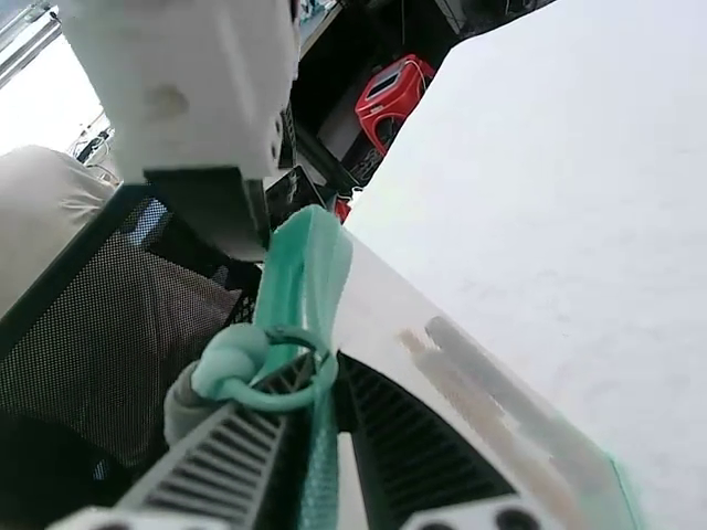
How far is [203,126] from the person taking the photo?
11.3 centimetres

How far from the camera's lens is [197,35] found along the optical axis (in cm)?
9.6

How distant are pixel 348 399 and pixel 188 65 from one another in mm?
79

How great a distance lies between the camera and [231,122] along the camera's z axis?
0.111 metres

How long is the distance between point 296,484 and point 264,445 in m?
0.012

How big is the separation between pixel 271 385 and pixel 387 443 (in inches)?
1.18

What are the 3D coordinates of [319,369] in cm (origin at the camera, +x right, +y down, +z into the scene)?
(-0.8, 2.5, 11.9)

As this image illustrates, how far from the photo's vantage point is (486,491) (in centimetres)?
8.5

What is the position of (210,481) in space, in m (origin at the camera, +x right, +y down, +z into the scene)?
(-0.024, 0.037, 0.085)

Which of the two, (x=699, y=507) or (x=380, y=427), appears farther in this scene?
(x=699, y=507)

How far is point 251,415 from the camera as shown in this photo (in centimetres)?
10.3

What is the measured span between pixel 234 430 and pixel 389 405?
0.033 metres

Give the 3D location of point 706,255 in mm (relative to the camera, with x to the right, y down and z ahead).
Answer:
(178, -6, 252)

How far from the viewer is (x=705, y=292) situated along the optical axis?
9.51 inches

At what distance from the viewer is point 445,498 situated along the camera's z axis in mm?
84

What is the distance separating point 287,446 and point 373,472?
0.019 m

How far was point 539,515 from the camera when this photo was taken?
72 mm

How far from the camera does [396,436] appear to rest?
9.9 cm

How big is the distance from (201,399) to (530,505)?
72 mm
